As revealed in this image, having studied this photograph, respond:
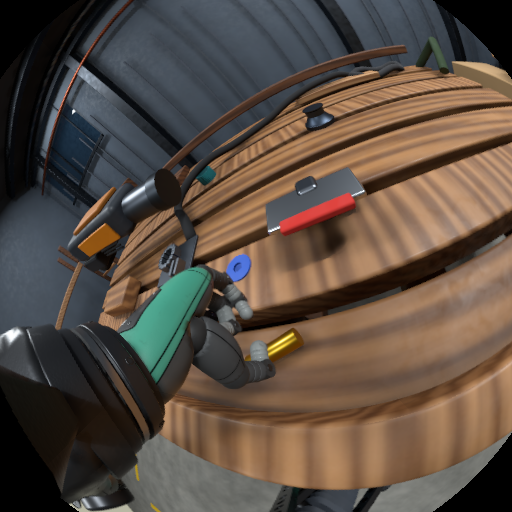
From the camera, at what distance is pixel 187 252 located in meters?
0.48

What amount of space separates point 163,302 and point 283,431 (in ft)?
0.52

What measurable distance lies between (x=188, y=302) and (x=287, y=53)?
1993 mm

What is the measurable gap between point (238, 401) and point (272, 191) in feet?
1.36

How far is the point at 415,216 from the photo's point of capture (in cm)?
19.4

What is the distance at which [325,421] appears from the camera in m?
0.11

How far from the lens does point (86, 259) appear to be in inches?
25.37

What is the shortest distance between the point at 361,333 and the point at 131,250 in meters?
1.25

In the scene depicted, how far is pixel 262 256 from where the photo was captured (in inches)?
12.94

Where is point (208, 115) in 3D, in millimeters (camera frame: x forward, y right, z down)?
(1441, -467, -1381)

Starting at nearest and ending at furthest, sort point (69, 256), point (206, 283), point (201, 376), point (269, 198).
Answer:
point (206, 283)
point (201, 376)
point (269, 198)
point (69, 256)

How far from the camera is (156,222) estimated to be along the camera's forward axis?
2.981 ft

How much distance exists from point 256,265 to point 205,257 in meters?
0.18

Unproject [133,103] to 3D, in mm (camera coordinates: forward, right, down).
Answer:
(1154, -1240, -1544)

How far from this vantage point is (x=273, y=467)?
9.4 centimetres

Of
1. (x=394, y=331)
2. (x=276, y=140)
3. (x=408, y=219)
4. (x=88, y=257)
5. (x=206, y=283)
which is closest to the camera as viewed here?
(x=206, y=283)

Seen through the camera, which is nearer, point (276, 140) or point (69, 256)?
point (276, 140)

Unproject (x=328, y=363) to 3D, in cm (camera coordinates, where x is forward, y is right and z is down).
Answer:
(18.2, 8.4, 12.5)

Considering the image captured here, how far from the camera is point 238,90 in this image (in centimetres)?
124.7

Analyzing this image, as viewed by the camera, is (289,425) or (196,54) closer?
(289,425)

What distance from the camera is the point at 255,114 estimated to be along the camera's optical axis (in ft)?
4.70

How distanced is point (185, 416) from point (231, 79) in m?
2.06
